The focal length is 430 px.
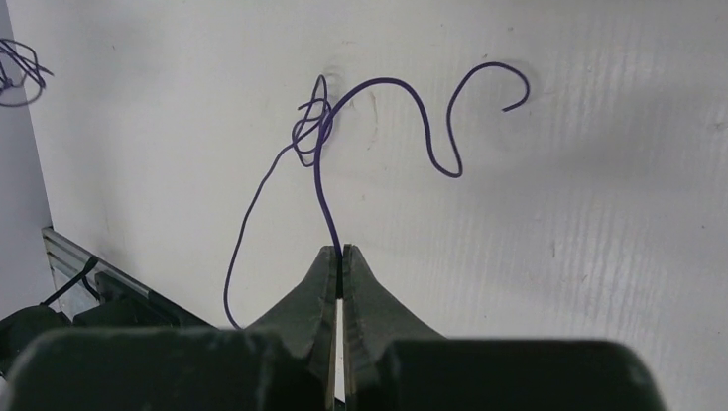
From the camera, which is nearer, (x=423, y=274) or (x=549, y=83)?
(x=549, y=83)

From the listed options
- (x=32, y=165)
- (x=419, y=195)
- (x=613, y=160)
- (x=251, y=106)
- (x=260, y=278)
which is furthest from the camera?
(x=32, y=165)

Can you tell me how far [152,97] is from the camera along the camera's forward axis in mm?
393

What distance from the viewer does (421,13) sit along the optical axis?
0.226 m

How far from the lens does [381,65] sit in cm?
24.8

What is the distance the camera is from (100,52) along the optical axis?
42.2 cm

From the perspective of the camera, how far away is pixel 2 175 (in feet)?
2.086

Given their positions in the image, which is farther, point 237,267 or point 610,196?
point 237,267

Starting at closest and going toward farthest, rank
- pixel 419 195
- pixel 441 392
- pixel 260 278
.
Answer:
pixel 441 392
pixel 419 195
pixel 260 278

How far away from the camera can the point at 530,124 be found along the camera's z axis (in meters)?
0.210

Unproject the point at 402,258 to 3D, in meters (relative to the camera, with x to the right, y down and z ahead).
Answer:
(0.023, 0.033, 0.275)

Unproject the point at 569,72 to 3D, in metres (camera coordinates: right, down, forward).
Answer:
(0.092, -0.060, 0.194)

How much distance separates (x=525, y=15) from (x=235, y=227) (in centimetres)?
27.4

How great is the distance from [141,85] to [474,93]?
32.8cm

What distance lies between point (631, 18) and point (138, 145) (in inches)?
16.84

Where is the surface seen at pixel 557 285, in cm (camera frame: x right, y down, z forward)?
(9.8, 4.0, 22.3)

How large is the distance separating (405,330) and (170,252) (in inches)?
16.96

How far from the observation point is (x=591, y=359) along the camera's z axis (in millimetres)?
32

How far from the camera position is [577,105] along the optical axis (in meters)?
0.196

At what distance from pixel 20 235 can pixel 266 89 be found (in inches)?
25.15

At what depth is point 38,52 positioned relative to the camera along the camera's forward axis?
20.46 inches

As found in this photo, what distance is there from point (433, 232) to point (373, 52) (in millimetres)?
111
